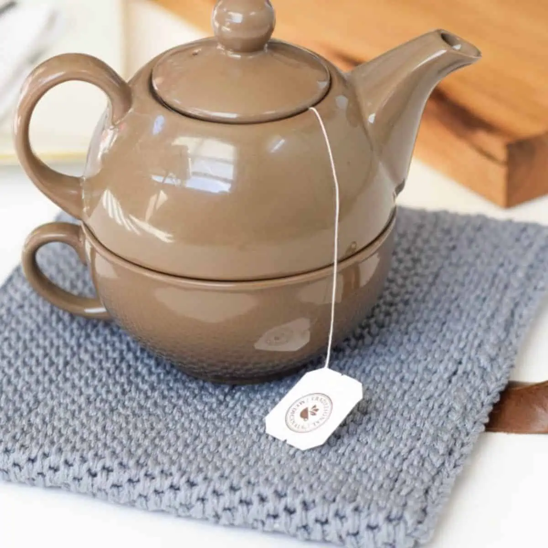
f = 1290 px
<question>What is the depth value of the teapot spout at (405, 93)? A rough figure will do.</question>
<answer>About 48 centimeters from the camera.</answer>
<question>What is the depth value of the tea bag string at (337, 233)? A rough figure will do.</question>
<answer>About 47 centimeters from the camera.</answer>
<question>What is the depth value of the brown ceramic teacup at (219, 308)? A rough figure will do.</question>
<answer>About 47 centimeters from the camera.</answer>
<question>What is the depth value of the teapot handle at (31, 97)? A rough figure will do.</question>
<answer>About 47 centimeters from the camera.</answer>
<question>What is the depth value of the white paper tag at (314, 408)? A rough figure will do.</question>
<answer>About 48 centimeters from the camera.</answer>
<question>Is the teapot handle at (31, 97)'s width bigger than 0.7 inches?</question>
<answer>Yes.</answer>
